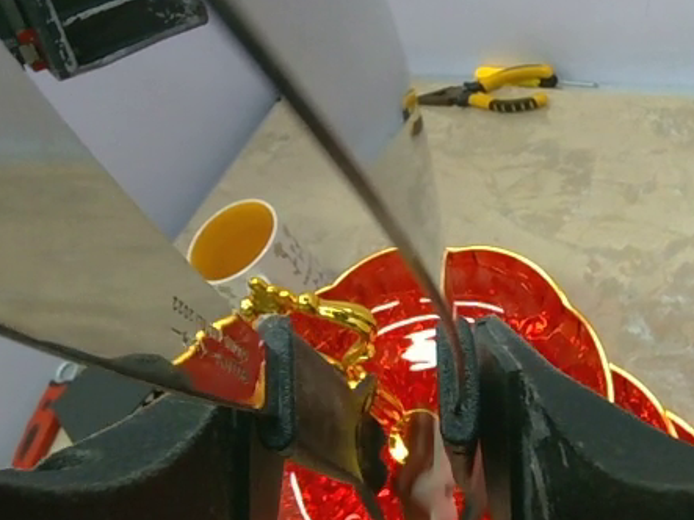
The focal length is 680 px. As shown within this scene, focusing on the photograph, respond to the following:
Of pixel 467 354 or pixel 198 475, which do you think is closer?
pixel 198 475

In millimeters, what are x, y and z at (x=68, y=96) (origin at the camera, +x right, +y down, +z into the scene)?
(-291, -171, 728)

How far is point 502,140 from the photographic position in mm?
666

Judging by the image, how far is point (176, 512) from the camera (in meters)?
0.070

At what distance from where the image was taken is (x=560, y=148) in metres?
0.625

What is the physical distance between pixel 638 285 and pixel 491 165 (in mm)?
200

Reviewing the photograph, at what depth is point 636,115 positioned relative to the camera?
1.989 ft

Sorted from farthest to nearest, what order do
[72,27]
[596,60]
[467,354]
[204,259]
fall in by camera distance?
[596,60] → [204,259] → [72,27] → [467,354]

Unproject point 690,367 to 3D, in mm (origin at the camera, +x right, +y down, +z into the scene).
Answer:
(237, 74, 455)

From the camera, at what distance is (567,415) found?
0.087 metres

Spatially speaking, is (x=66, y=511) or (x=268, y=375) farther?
(x=268, y=375)

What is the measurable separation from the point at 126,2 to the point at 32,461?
513 millimetres

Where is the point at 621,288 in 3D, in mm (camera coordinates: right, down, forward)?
(213, 22, 514)

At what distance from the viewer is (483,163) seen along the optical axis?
660 millimetres

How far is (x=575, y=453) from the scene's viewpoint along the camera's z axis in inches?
2.87

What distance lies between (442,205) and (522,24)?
0.678 feet

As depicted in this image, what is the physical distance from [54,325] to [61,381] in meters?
0.714

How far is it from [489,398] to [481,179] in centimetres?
54.4

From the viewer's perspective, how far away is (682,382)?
452 millimetres

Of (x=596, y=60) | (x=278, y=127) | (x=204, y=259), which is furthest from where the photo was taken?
(x=278, y=127)

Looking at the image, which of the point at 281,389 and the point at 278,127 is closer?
the point at 281,389

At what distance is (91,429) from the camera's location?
64.7 centimetres

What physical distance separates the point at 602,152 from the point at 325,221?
283 mm
